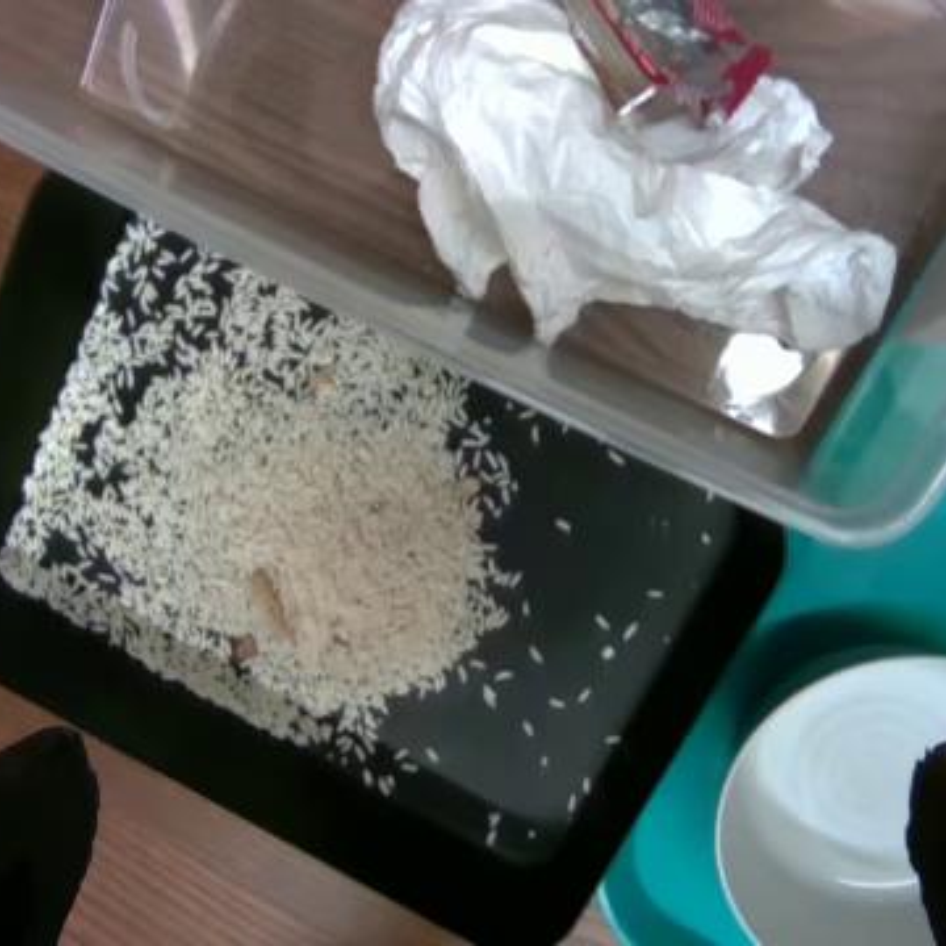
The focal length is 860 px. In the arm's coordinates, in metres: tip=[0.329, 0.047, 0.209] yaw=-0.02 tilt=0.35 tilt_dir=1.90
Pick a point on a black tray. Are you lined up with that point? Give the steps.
Black tray: pixel (500, 892)
Spot straight below the gripper: (580, 496)
Error right in the image ≈ -0.027 m
Error up in the image ≈ -0.151 m
Image right, in the arm's axes = (cos(yaw), sin(yaw)) = (cos(-0.02), sin(-0.02)) = (1.000, -0.020)
Image up, in the arm's axes = (-sin(yaw), cos(yaw)) = (0.020, 1.000)
Move = error right × image right + error up × image up = -0.027 × (1.000, -0.020) + (-0.151) × (0.020, 1.000) = (-0.030, -0.150) m
New position = tip + move = (0.329, 0.047) + (-0.030, -0.150) = (0.299, -0.103) m
Length of the move = √((-0.030)² + (-0.150)²) = 0.153 m
Lined up (within 0.02 m)? 0.153 ≥ 0.02, so no
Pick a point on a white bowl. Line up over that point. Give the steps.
White bowl: pixel (810, 831)
Spot straight below the gripper: (580, 496)
Error right in the image ≈ 0.084 m
Error up in the image ≈ -0.116 m
Image right, in the arm's axes = (cos(yaw), sin(yaw)) = (cos(-0.02), sin(-0.02)) = (1.000, -0.020)
Image up, in the arm's axes = (-sin(yaw), cos(yaw)) = (0.020, 1.000)
Move = error right × image right + error up × image up = 0.084 × (1.000, -0.020) + (-0.116) × (0.020, 1.000) = (0.082, -0.118) m
New position = tip + move = (0.329, 0.047) + (0.082, -0.118) = (0.411, -0.071) m
Length of the move = √(0.082² + (-0.118)²) = 0.144 m
Lined up to begin with (within 0.02 m)? 0.144 ≥ 0.02, so no
